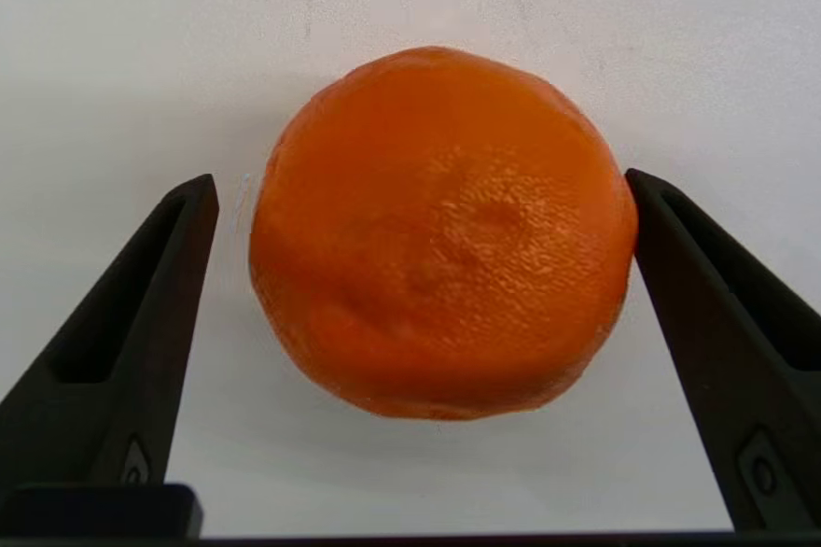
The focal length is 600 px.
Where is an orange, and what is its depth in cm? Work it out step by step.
Position in the image: (442, 232)
Opposite edges: (260, 191), (626, 285)
Size in the image = sqrt((626 - 260)^2 + (285 - 191)^2) = 378 px
Physical size ≈ 6.2 cm
Depth = focal length * physical size / size in the image = 600 * 6.2 / 378 = 9.8 cm
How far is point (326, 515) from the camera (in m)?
0.18
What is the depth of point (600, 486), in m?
0.17
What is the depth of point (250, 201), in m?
0.17
